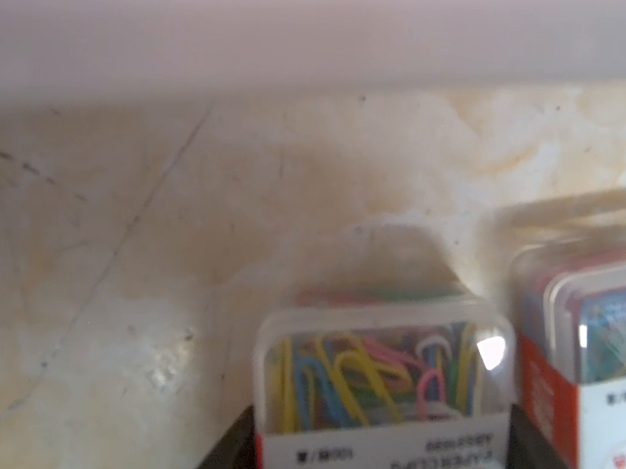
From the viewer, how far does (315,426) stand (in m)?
0.08

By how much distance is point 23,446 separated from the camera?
0.10 meters

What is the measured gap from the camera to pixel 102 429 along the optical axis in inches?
4.13

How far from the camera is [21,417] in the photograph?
104 mm

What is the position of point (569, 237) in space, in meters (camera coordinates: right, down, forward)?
(0.068, 0.001, 0.097)

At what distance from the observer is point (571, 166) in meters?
0.09

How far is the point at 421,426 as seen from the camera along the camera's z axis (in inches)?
3.03

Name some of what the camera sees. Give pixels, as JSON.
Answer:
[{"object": "clear paper clip case", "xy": [377, 465]}]

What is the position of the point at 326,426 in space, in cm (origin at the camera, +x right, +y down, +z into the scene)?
(0.3, 3.4, 7.9)

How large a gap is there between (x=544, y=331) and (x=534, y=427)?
19 mm

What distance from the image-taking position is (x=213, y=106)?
0.292 ft

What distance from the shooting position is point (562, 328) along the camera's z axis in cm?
8.3

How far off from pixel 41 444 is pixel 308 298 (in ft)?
0.22
